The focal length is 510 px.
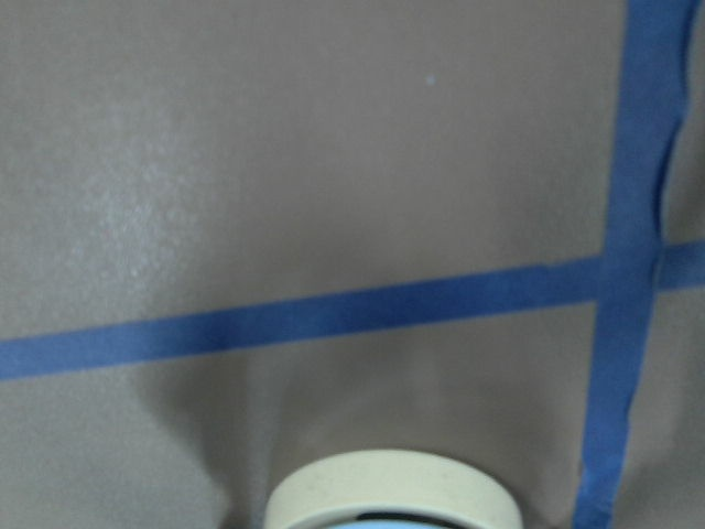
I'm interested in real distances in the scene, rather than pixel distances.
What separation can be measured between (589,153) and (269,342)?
7.0 centimetres

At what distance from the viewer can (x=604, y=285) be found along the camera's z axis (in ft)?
0.32

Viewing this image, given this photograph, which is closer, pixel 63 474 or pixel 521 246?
pixel 521 246

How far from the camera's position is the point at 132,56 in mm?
76

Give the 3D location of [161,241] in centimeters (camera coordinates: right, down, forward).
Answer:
(-3.5, -0.5, 9.4)

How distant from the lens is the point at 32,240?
3.70 inches

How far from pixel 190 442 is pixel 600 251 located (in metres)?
0.10

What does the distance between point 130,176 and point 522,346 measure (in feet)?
0.27

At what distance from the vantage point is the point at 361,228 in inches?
3.62

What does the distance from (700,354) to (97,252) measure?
4.88 inches

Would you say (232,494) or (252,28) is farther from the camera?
(232,494)

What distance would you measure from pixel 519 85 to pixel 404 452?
8.7cm

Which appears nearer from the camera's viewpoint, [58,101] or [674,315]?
[58,101]

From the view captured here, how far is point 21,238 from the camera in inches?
3.69

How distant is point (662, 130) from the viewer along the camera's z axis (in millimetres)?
81

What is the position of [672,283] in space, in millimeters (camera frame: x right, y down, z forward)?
(61, 3, 98)

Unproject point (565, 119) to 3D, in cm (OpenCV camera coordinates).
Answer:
(3.4, -2.3, 8.0)

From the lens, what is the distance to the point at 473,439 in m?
0.12

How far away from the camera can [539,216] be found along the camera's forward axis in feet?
0.30

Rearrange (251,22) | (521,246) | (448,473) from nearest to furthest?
(251,22)
(521,246)
(448,473)

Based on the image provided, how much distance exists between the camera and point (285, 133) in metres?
0.08

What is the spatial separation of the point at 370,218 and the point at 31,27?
59 millimetres

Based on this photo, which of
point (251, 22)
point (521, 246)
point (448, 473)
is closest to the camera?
point (251, 22)
